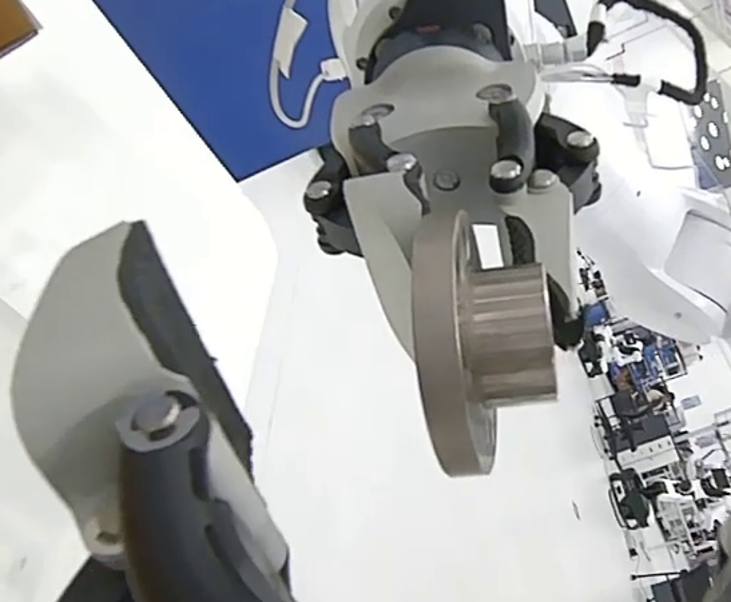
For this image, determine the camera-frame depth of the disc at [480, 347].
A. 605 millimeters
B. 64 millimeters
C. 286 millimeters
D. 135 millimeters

D

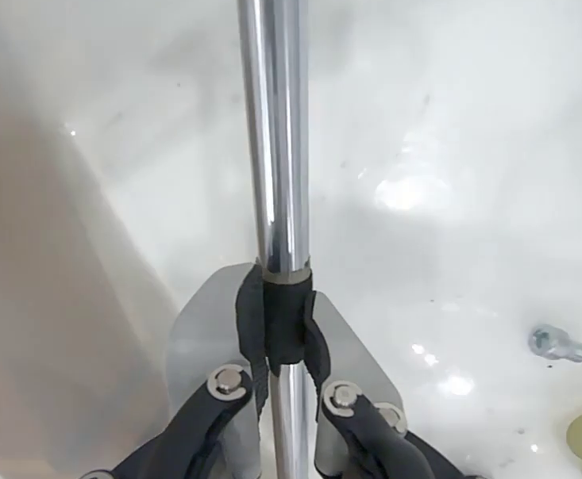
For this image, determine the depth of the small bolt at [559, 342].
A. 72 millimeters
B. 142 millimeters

B

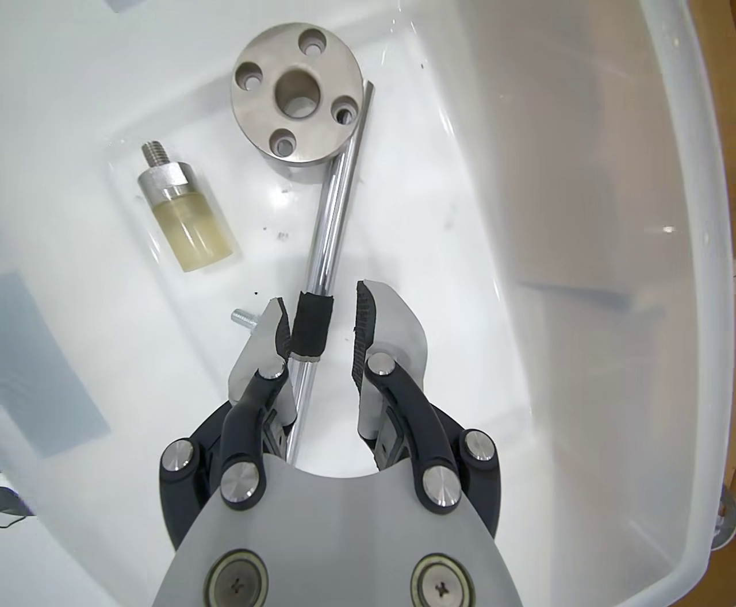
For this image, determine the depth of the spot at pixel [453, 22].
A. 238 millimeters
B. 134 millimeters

B

